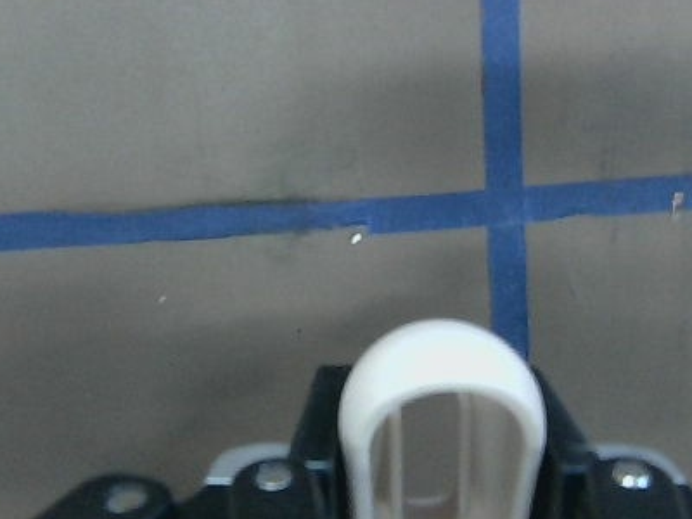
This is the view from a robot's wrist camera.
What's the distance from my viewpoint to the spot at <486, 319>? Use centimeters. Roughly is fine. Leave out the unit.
22
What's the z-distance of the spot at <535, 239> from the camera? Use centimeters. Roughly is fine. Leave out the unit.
21
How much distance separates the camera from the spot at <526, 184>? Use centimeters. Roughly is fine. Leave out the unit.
21
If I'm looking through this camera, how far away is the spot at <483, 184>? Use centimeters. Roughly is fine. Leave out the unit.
21
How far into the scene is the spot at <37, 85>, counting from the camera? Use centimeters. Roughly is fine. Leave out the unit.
19
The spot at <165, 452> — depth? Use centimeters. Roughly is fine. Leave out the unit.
22
